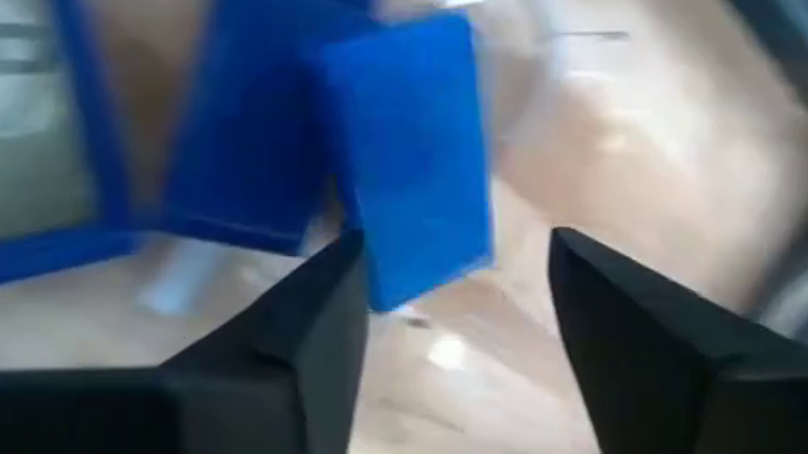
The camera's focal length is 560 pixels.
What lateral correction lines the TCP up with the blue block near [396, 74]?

1.5 cm to the left.

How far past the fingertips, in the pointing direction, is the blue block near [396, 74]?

1.7 cm.

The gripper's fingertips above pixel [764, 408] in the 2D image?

Yes.

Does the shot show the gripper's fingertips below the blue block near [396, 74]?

Yes.

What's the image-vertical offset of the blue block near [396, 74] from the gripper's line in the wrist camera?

3.0 cm up.

